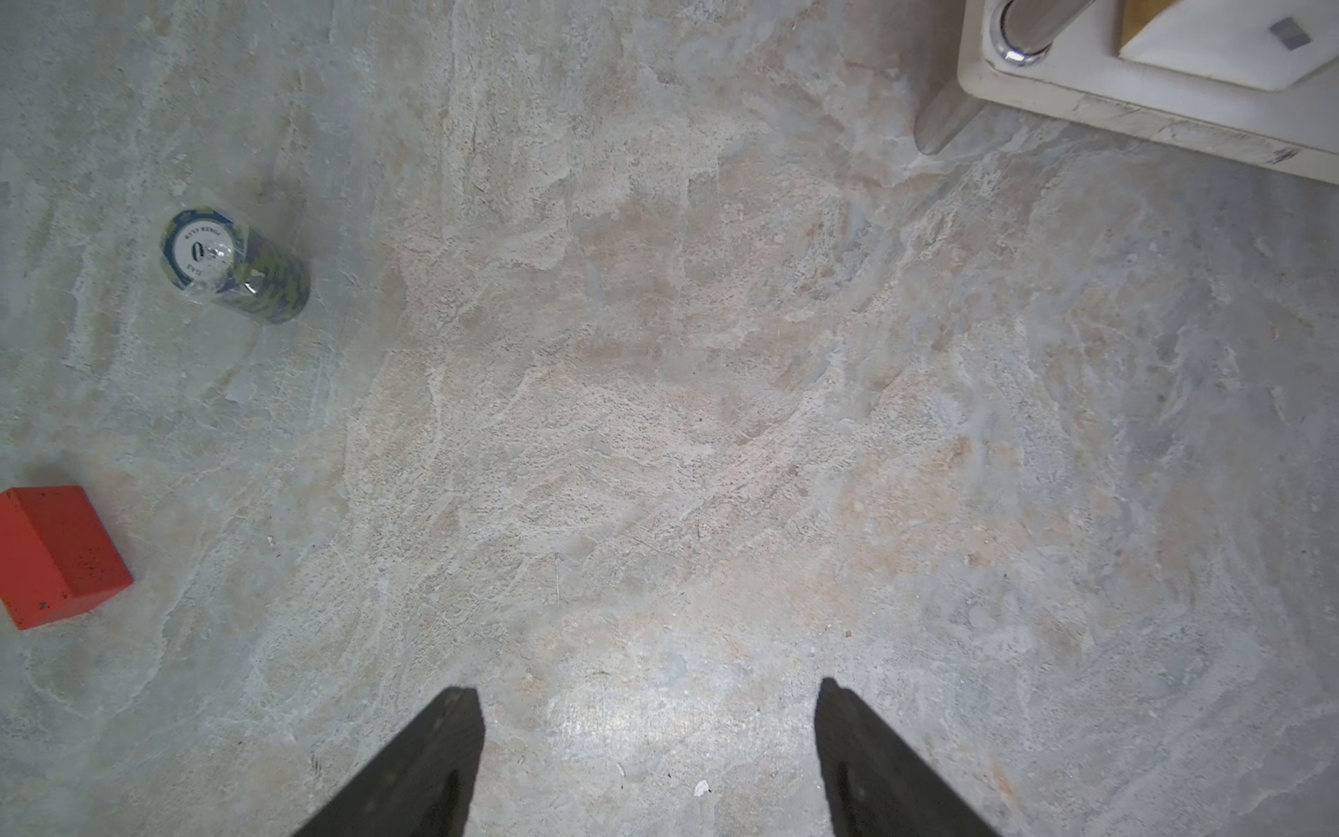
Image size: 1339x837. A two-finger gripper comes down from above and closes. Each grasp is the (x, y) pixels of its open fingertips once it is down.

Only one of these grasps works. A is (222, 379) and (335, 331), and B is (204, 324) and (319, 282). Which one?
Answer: B

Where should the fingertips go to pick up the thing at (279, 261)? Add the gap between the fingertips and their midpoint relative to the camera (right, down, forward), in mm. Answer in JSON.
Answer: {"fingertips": [[222, 335], [281, 212]], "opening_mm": 65, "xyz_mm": [-203, -78, 237]}

